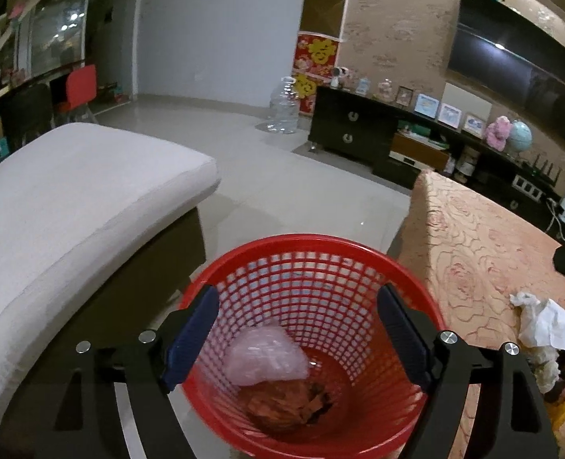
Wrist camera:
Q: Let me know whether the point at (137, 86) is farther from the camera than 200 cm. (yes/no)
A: yes
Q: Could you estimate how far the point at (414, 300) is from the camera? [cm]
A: 19.7 cm
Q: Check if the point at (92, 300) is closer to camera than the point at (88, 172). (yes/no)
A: yes
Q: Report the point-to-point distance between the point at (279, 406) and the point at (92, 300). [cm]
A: 31.8 cm
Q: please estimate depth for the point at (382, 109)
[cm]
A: 117.6 cm
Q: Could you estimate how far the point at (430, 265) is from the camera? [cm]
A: 31.5 cm
